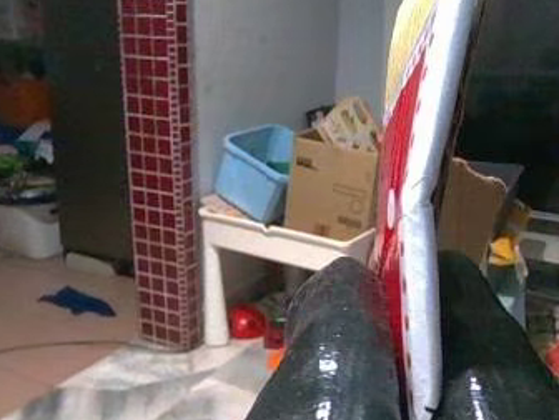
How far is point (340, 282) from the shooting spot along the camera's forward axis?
0.258 feet

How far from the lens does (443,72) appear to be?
6.5cm

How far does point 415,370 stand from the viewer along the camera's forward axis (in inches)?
2.49

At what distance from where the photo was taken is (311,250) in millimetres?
1633

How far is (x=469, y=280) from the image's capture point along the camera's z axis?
0.075 metres

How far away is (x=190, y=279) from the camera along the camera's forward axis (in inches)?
71.83

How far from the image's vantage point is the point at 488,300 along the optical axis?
0.234 feet

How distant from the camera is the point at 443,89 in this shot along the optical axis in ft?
0.213

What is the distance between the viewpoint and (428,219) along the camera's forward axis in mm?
67
